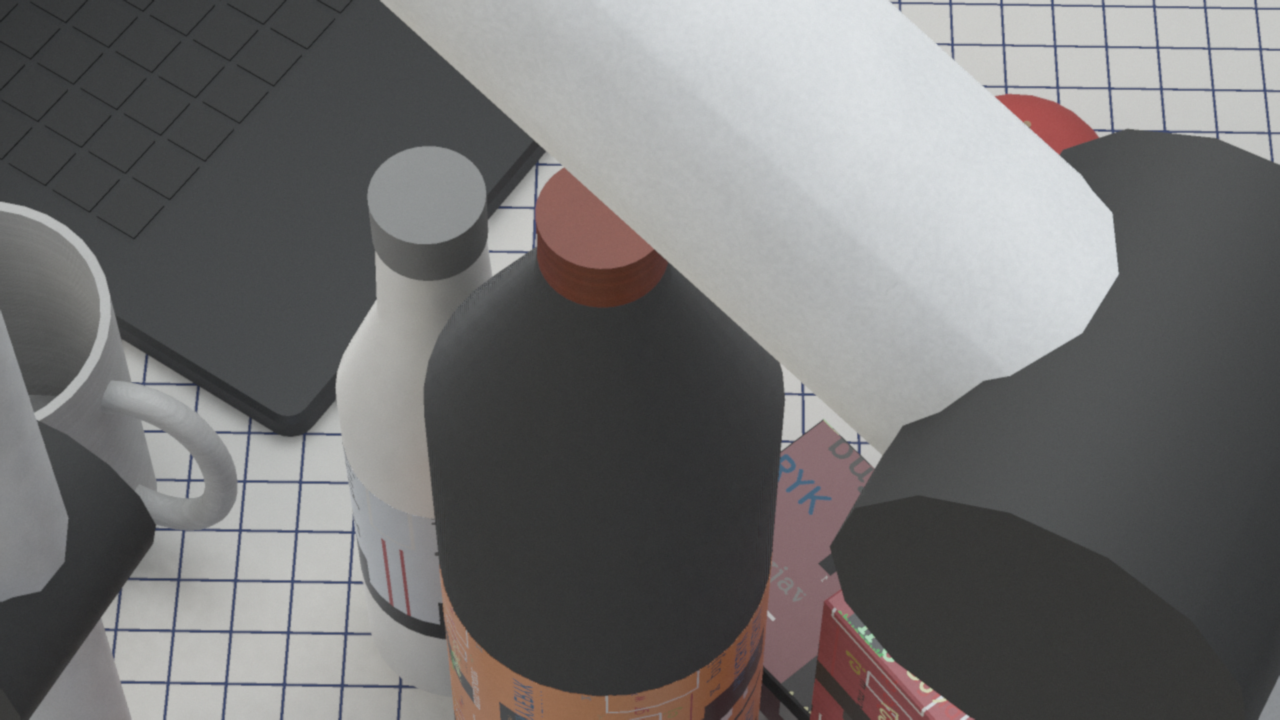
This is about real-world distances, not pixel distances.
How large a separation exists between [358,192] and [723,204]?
2.301 feet

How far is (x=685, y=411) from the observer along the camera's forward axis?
74.7cm

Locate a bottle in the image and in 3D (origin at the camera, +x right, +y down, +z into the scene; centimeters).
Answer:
(601, 483), at (-0.9, 2.9, 74.9)

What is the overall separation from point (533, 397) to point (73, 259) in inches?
10.31

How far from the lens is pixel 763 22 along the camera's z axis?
0.384m

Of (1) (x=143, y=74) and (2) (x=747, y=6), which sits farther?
(1) (x=143, y=74)

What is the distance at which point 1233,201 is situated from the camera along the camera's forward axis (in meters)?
0.392

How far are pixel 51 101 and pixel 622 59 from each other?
742 mm

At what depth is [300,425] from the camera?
40.84 inches

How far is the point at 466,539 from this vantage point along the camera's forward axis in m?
0.786

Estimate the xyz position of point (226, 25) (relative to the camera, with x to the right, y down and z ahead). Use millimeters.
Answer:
(-143, -116, 1115)

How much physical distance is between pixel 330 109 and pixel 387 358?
25.7cm

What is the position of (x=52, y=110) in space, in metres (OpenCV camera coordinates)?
(-0.200, -0.085, 1.097)

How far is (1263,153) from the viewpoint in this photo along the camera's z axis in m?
1.105

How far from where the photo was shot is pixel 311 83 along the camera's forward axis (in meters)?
1.103

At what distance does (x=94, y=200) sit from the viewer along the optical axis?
1076 mm

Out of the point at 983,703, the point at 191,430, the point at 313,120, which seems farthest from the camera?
the point at 313,120

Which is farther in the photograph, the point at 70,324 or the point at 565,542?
the point at 70,324
